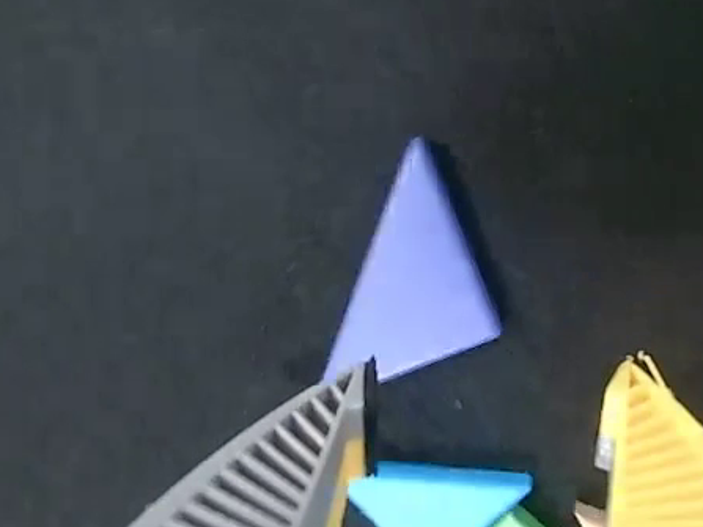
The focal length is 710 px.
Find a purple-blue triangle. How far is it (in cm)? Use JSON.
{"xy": [422, 277], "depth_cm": 15.4}
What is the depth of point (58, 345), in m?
0.181
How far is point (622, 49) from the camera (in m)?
0.148
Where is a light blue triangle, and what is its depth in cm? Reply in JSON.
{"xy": [433, 508], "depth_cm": 16.0}
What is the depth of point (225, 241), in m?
0.169
